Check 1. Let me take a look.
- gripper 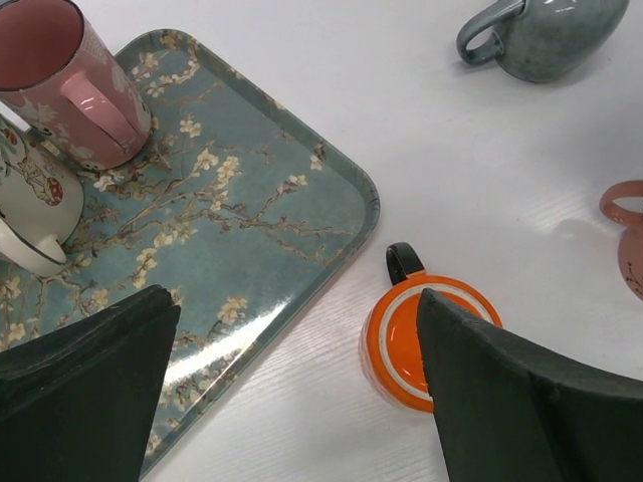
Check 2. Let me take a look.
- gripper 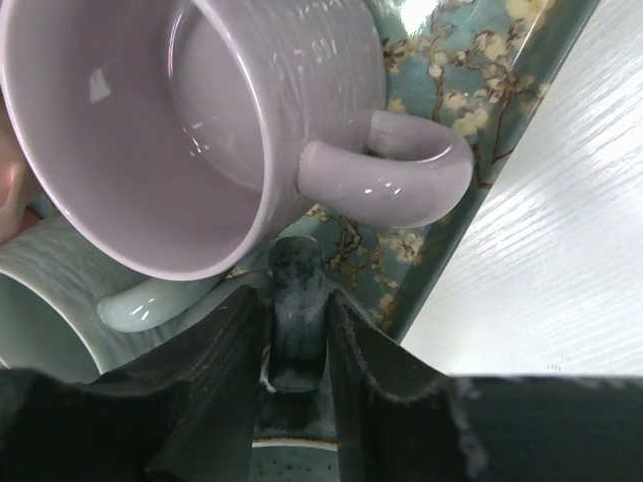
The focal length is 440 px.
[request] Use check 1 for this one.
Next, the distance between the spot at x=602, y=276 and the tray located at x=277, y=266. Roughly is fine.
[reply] about 26 centimetres
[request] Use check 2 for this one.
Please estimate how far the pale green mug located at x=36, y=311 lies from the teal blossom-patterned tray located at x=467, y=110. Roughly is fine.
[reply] about 23 centimetres
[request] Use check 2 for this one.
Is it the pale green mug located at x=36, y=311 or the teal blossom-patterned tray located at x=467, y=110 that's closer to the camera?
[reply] the teal blossom-patterned tray
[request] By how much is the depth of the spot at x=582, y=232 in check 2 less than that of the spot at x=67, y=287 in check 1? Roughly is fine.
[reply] 19 centimetres
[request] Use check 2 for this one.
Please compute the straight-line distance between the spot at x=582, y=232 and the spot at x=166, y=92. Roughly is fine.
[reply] about 18 centimetres
